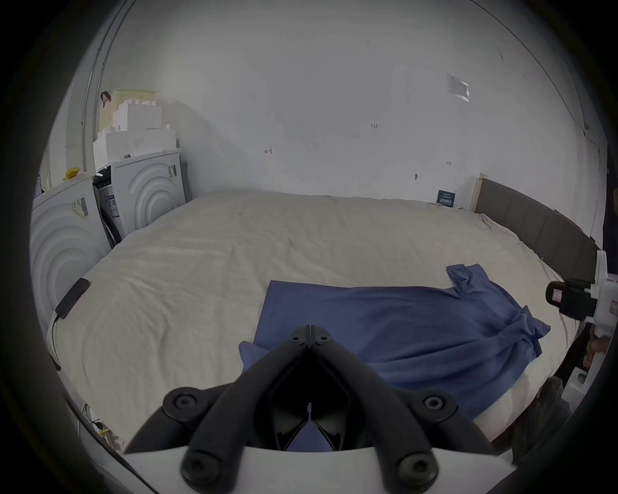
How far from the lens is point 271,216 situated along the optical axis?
69.5 centimetres

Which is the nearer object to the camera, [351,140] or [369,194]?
[351,140]

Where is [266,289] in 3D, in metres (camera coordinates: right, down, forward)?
(-0.085, 0.084, 0.354)

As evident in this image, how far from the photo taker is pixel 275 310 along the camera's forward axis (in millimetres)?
310

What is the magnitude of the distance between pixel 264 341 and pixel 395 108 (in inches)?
52.08

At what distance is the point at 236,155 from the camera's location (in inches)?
40.57

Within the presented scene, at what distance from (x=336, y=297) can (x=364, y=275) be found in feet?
0.32

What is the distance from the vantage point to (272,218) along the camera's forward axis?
675 millimetres

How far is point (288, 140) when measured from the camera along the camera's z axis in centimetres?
98.7

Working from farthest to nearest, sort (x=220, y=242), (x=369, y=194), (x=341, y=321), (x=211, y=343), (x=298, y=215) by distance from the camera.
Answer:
1. (x=369, y=194)
2. (x=298, y=215)
3. (x=220, y=242)
4. (x=341, y=321)
5. (x=211, y=343)

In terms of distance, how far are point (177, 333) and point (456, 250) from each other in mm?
818

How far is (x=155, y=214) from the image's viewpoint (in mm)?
768

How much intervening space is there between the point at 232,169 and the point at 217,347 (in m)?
1.14

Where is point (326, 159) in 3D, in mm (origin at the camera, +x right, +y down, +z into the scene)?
(106, -546, 1039)

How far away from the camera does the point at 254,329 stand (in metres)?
0.27

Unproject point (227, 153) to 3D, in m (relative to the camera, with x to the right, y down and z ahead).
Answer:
(-0.538, -0.618, 1.023)

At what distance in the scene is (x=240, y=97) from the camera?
2.741ft

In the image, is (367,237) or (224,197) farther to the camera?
(224,197)

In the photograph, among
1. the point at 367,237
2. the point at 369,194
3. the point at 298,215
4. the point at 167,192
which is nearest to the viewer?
the point at 367,237

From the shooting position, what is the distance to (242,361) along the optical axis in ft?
0.72

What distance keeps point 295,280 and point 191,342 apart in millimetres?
237

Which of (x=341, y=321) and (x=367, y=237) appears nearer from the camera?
(x=341, y=321)

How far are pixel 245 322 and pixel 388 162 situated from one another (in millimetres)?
1180
